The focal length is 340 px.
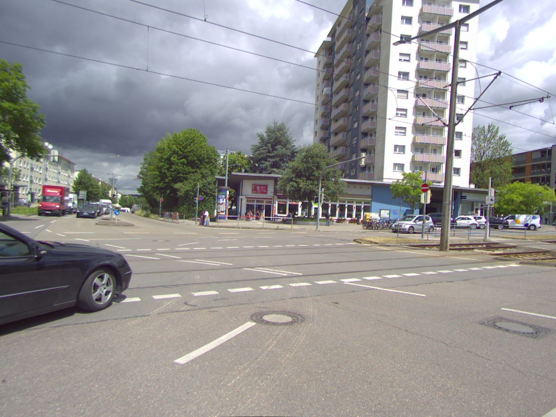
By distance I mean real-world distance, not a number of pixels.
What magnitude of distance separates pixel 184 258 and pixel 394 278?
5611 millimetres

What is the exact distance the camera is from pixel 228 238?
52.8ft

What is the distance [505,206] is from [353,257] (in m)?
45.7

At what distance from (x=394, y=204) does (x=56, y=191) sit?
4357cm

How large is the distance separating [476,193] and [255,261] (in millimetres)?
54022

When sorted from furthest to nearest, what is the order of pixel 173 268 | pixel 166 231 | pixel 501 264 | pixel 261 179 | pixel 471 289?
pixel 261 179, pixel 166 231, pixel 501 264, pixel 173 268, pixel 471 289

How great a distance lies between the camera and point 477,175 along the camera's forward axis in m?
70.2

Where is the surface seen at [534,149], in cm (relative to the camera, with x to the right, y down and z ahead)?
(5753, -1273, 7998)

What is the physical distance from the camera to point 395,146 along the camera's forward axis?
54.9 metres

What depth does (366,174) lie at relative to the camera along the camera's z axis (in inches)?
2266

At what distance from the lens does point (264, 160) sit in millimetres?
67757

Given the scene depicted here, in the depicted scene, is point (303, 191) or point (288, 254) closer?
point (288, 254)

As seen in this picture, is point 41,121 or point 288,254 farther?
point 41,121

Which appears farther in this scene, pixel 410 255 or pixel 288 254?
pixel 410 255

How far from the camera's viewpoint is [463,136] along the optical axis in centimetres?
5641

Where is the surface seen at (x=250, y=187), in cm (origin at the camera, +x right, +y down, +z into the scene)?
(-405, -295, 4957)

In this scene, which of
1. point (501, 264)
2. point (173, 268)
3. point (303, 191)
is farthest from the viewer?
point (303, 191)

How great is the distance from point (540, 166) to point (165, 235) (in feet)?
290

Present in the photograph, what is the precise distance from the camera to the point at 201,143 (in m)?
54.9

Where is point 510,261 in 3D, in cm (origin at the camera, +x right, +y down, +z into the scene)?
(763, 169, 1163)

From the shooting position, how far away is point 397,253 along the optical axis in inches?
503

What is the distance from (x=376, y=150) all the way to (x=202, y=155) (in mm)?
28043

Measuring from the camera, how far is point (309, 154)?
3930cm
